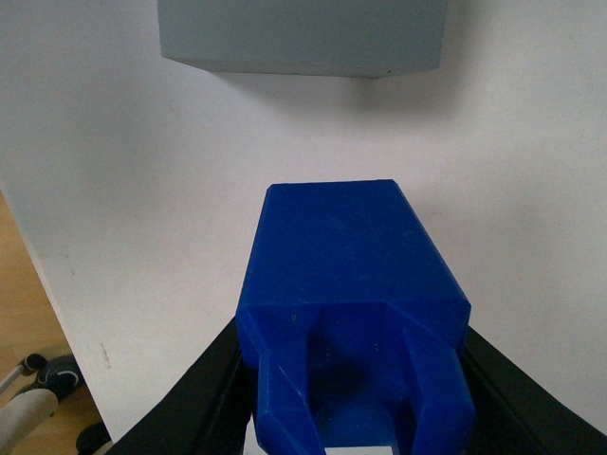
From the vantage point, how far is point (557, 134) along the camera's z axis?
0.213m

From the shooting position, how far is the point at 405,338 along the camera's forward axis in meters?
0.070

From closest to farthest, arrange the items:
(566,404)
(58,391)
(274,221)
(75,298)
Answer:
(274,221) → (75,298) → (566,404) → (58,391)

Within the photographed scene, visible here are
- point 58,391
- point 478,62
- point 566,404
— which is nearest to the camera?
point 478,62

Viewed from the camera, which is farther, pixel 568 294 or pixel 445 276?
pixel 568 294

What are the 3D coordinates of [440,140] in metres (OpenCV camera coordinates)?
(0.076, -0.051, 0.211)

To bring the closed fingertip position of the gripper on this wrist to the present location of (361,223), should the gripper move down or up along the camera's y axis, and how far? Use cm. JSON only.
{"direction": "up", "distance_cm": 2.5}

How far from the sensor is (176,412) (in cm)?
6.3

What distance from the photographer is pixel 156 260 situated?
223 mm

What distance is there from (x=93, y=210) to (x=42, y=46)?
84mm

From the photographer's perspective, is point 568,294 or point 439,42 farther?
point 568,294

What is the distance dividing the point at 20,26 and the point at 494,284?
0.978 ft

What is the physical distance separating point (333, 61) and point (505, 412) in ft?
0.350

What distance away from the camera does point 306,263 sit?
83 millimetres

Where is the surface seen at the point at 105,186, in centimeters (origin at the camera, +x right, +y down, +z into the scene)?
(-10.9, -2.5, 20.6)

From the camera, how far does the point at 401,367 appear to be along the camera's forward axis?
7.5 centimetres

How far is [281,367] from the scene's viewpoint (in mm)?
66

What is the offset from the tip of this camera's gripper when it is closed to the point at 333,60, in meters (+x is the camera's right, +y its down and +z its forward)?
(0.002, -0.078, 0.021)

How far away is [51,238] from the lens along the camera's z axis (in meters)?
0.214

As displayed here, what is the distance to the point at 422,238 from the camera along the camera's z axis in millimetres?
92

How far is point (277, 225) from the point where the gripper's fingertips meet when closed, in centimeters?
2.9

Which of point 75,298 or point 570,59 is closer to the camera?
point 570,59

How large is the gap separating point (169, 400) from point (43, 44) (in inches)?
7.73

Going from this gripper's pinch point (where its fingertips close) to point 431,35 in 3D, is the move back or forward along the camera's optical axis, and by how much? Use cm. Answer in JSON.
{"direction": "forward", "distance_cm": 2.1}

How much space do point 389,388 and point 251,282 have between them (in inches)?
1.41

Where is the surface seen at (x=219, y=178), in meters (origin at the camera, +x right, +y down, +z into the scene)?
(-0.047, -0.030, 0.209)
